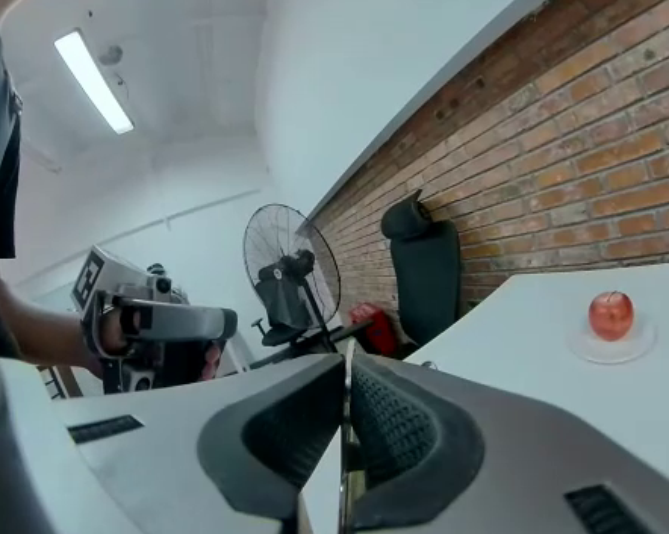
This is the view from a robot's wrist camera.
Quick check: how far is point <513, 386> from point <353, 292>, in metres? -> They're about 1.909 metres apart.
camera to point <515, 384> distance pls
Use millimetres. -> Looks like 294 millimetres.
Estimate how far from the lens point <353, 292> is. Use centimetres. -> It's 219.9 centimetres away.
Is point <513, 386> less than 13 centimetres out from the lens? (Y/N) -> N
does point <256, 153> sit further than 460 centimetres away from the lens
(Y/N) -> N
